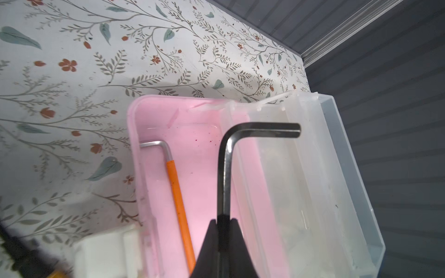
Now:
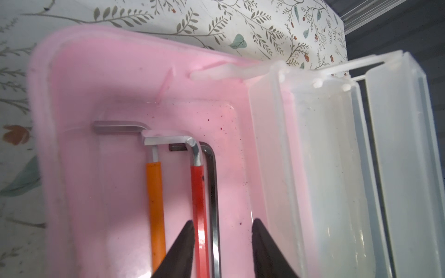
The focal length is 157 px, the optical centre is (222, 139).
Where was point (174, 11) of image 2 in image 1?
[175, 72]
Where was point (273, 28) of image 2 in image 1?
[243, 72]
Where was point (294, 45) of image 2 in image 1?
[261, 81]
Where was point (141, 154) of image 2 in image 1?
[161, 157]
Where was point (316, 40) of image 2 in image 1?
[279, 75]
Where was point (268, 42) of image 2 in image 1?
[240, 82]
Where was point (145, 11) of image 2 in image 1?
[159, 74]
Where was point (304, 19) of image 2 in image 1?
[267, 62]
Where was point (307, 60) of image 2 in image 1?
[272, 90]
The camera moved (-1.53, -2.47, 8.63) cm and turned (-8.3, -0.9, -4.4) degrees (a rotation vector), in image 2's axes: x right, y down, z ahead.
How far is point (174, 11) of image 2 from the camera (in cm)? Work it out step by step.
In image 1: (175, 72)
Lens distortion: small, but non-square pixels can throw off triangulation
Estimated depth ≈ 16.2 cm
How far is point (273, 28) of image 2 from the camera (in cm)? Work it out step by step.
In image 1: (243, 72)
Lens distortion: small, but non-square pixels can throw off triangulation
Estimated depth ≈ 25.5 cm
